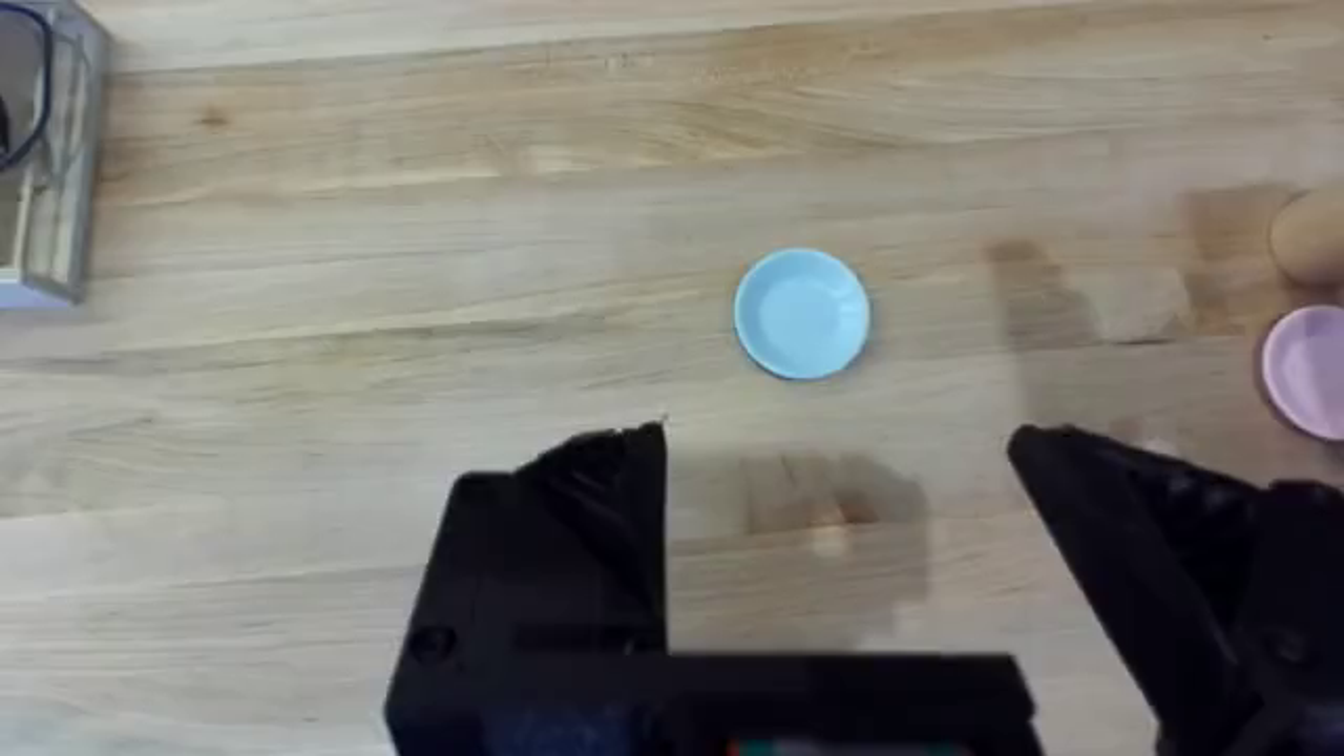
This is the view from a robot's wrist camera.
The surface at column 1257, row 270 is 0 millimeters above the table.
